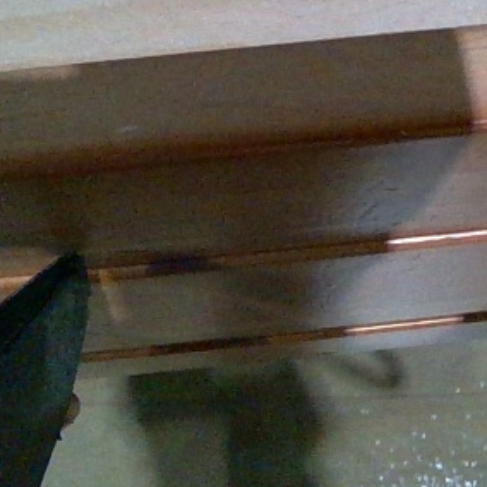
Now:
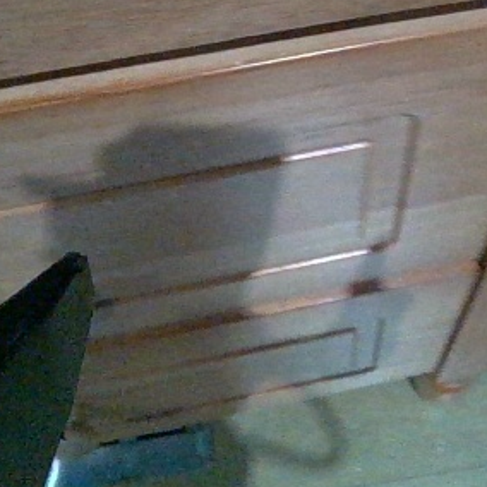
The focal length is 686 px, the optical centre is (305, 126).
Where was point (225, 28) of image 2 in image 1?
out of view
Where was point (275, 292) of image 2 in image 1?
out of view
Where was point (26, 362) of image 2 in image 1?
on the gripper
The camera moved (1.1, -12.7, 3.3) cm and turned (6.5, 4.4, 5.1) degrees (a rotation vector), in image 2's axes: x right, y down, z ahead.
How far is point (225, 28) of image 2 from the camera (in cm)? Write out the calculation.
In image 1: out of view, so can't triangulate
Estimated depth: about 14.8 cm
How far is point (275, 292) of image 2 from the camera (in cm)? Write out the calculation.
In image 1: out of view, so can't triangulate
Estimated depth: about 26.0 cm
